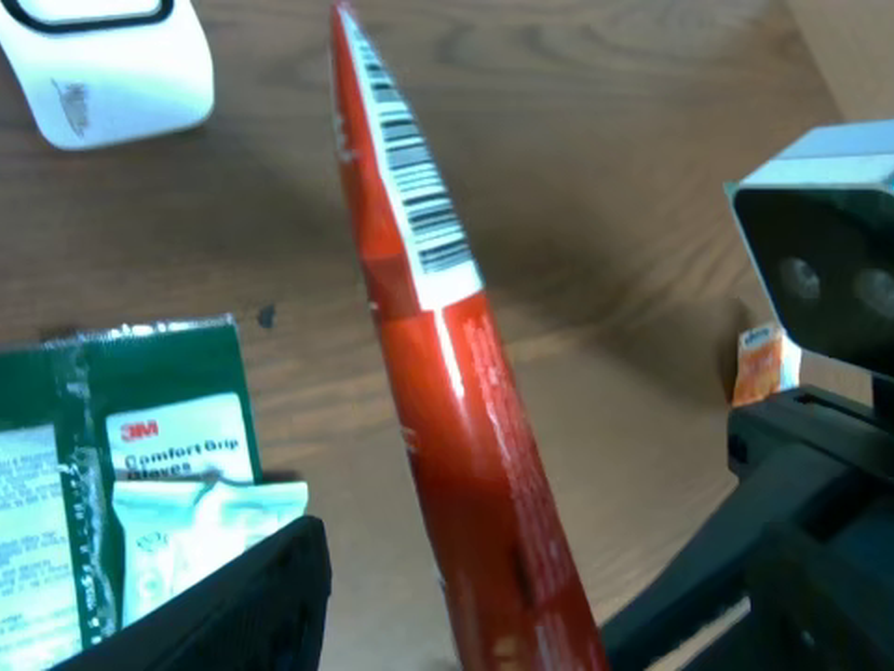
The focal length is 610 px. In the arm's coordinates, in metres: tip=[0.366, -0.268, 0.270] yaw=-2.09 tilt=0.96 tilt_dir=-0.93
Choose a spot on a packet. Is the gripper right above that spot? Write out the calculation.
Packet: pixel (524, 627)
Spot straight below the gripper: (528, 551)
Error right in the picture ≈ -0.007 m
Error up in the picture ≈ -0.011 m
Picture right, in the arm's axes = (cos(yaw), sin(yaw)) = (cos(-2.09), sin(-2.09)) = (-0.496, -0.868)
Picture up, in the arm's axes = (-sin(yaw), cos(yaw)) = (0.868, -0.496)
Move = error right × picture right + error up × picture up = -0.007 × (-0.496, -0.868) + (-0.011) × (0.868, -0.496) = (-0.006, 0.012) m
Target = tip + move = (0.366, -0.268) + (-0.006, 0.012) = (0.360, -0.256) m
Distance to move = √((-0.006)² + 0.012²) = 0.013 m
Lined up (within 0.02 m)? 0.013 < 0.02, so yes
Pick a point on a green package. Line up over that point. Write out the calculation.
Green package: pixel (77, 412)
Spot straight below the gripper: (528, 551)
Error right in the picture ≈ -0.100 m
Error up in the picture ≈ 0.068 m
Picture right, in the arm's axes = (cos(yaw), sin(yaw)) = (cos(-2.09), sin(-2.09)) = (-0.496, -0.868)
Picture up, in the arm's axes = (-sin(yaw), cos(yaw)) = (0.868, -0.496)
Move = error right × picture right + error up × picture up = -0.100 × (-0.496, -0.868) + 0.068 × (0.868, -0.496) = (0.109, 0.053) m
Target = tip + move = (0.366, -0.268) + (0.109, 0.053) = (0.475, -0.215) m
Distance to move = √(0.109² + 0.053²) = 0.121 m
Lined up before moving (within 0.02 m)? 0.121 ≥ 0.02, so no
